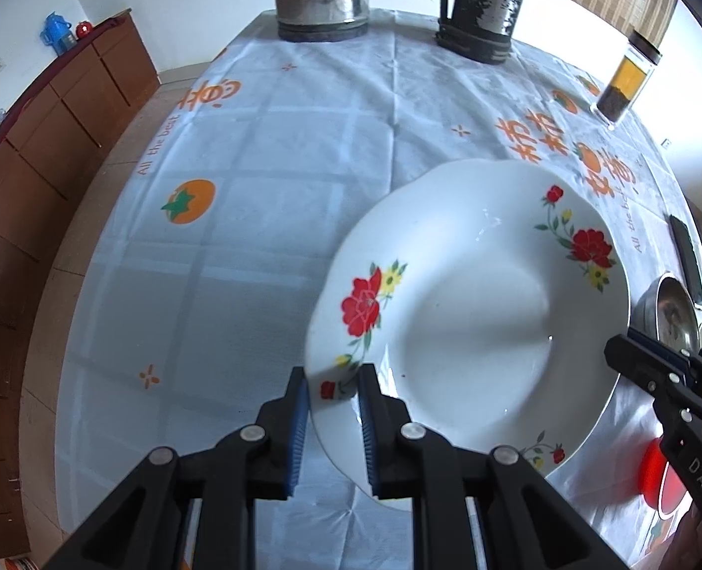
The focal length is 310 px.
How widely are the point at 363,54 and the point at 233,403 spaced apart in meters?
0.468

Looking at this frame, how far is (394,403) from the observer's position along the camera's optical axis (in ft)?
0.309

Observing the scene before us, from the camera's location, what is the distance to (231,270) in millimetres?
229

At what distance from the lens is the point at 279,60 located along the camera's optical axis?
13.66 inches

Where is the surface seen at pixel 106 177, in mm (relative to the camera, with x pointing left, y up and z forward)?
(1446, 671, 1292)

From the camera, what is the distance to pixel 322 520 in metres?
0.165

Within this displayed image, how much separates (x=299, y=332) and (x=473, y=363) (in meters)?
0.122

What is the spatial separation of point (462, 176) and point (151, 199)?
0.948ft

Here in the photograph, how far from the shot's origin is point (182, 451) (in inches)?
6.93

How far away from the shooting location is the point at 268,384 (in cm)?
19.9

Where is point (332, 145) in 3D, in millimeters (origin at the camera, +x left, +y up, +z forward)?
(17, 138, 277)

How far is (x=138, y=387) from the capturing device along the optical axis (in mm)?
191

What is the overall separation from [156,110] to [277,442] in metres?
2.296

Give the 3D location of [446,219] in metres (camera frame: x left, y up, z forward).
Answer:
(-0.043, 0.030, 0.130)

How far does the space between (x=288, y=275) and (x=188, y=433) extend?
145 millimetres

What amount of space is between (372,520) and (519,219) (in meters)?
0.211

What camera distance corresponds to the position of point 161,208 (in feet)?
0.821

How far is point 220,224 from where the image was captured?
0.799 feet

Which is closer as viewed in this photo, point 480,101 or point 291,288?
point 291,288

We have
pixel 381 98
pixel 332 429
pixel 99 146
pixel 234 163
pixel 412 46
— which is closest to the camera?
pixel 332 429

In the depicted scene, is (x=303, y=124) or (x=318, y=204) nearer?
(x=318, y=204)

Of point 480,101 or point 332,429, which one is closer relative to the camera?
point 332,429

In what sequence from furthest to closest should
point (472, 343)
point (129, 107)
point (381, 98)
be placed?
point (129, 107)
point (381, 98)
point (472, 343)
